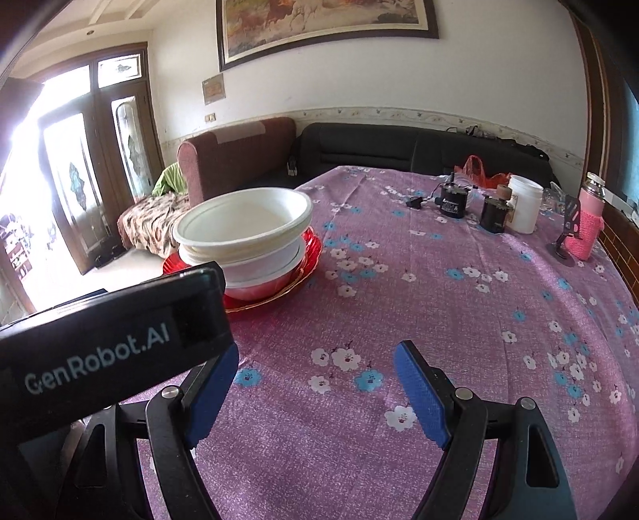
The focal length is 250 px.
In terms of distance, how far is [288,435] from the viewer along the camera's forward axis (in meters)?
0.158

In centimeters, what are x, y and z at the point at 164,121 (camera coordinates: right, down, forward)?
(-195.7, -200.3, 225.2)

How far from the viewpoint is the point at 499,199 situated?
0.365m

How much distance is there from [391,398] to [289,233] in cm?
16.7

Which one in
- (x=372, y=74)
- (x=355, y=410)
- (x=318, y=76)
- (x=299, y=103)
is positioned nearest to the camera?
(x=355, y=410)

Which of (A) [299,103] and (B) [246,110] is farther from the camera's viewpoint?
(B) [246,110]

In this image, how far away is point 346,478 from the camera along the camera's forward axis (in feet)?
0.421

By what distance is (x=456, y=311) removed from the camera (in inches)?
9.68

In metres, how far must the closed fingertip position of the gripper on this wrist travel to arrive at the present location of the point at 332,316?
0.128

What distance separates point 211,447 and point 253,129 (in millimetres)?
1667

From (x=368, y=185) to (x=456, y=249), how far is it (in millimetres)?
332

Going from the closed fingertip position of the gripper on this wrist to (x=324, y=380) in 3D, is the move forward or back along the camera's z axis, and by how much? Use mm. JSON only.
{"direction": "forward", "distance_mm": 69}

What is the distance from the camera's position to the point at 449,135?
3.907 feet

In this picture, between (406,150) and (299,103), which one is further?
(299,103)

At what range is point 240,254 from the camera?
199 millimetres

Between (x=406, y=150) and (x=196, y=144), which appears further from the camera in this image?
(x=406, y=150)

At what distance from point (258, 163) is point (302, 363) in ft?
5.146

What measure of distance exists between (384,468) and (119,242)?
9.971 ft

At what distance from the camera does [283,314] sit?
0.868ft

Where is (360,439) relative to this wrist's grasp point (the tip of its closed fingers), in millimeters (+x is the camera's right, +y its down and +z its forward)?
(33, 85, 24)

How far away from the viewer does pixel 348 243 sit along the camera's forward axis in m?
0.374

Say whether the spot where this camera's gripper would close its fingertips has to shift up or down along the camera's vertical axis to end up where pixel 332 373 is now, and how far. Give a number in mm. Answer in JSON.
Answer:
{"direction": "down", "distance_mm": 48}

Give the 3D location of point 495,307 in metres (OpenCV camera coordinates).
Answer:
(0.221, 0.039, 0.241)

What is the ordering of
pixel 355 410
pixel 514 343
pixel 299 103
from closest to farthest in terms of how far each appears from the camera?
pixel 355 410, pixel 514 343, pixel 299 103

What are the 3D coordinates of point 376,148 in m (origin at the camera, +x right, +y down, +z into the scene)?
(0.387, -0.817, 1.392)

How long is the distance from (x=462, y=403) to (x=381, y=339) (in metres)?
0.166
